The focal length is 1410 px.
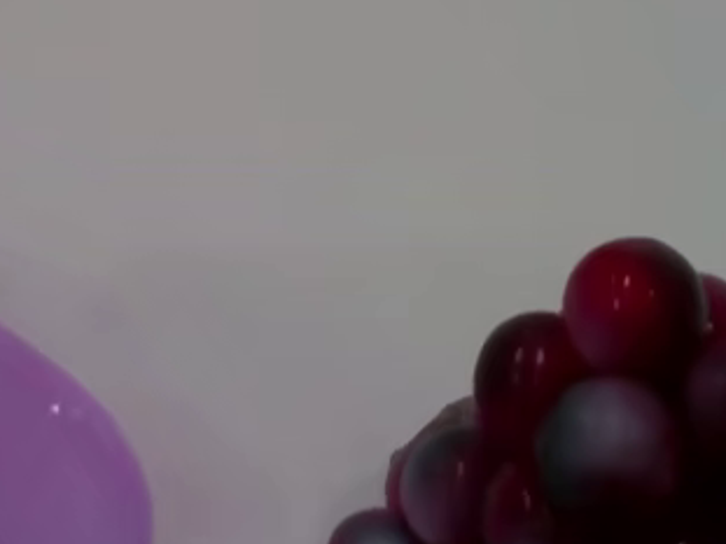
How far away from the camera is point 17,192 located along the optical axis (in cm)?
33.0

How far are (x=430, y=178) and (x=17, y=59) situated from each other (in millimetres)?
116

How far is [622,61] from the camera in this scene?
1.123ft

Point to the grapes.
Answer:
[689,538]

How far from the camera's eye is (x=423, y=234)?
31.0cm

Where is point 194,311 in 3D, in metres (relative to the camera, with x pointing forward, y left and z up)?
(0.301, 0.036, -0.008)

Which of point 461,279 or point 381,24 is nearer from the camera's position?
point 461,279

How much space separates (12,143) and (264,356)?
93mm

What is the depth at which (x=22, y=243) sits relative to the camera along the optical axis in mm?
319

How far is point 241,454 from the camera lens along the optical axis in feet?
0.923

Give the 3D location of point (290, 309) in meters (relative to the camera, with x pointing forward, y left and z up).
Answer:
(0.300, 0.015, -0.008)

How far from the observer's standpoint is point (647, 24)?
1.147ft

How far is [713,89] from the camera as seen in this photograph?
0.333 meters

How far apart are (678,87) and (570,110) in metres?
0.027

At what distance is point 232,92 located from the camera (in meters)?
0.348

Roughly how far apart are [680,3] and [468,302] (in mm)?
109
